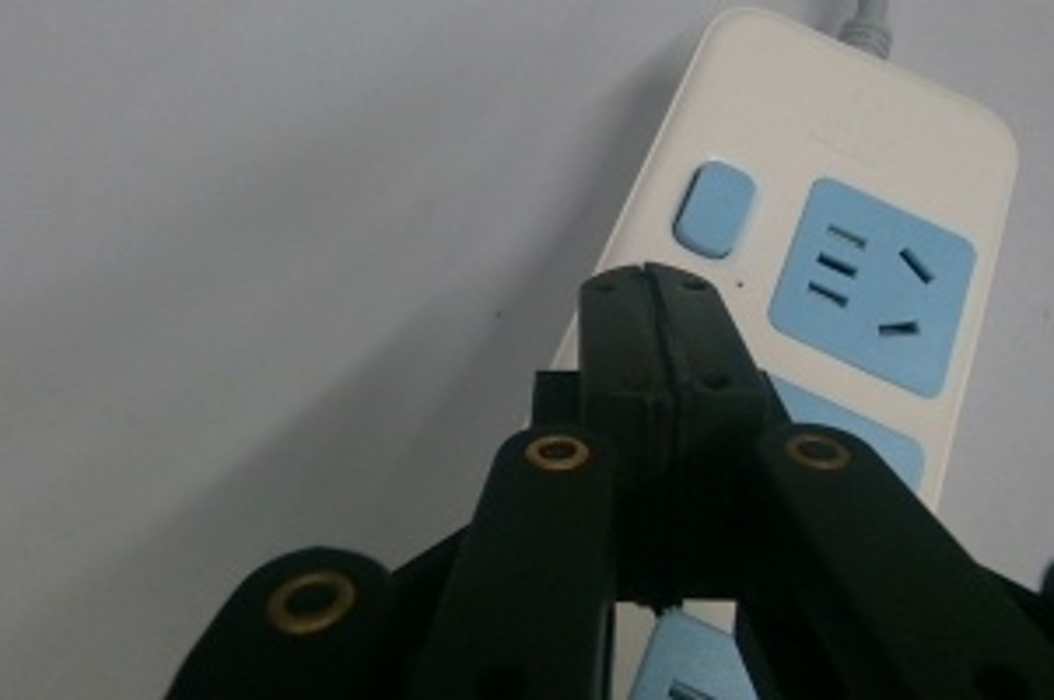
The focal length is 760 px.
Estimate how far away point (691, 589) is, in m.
0.080
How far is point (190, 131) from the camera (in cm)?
16.7
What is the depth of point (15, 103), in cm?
16.4
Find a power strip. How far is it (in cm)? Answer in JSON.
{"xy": [824, 180], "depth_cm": 14.8}
